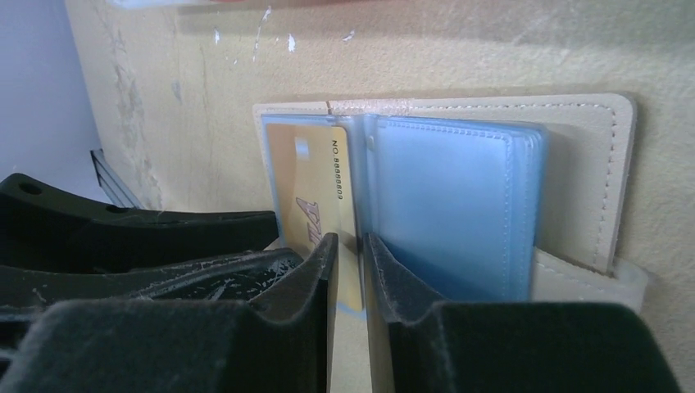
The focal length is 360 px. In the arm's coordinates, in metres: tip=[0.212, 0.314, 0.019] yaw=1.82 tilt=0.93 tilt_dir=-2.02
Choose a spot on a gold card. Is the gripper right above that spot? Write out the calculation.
Gold card: at (307, 147)
Spot straight below the gripper: (355, 236)
Error right in the image ≈ -0.027 m
Error up in the image ≈ 0.035 m
Image right, in the arm's axes = (cos(yaw), sin(yaw)) = (cos(1.82), sin(1.82)) = (-0.247, 0.969)
Image up, in the arm's axes = (-sin(yaw), cos(yaw)) = (-0.969, -0.247)
Move = error right · image right + error up · image up = -0.027 · (-0.247, 0.969) + 0.035 · (-0.969, -0.247) = (-0.027, -0.035) m
New position = tip + move = (0.212, 0.314) + (-0.027, -0.035) = (0.185, 0.279) m
Distance to move = √((-0.027)² + (-0.035)²) = 0.044 m
Lined up (within 0.02 m)? 0.044 ≥ 0.02, so no
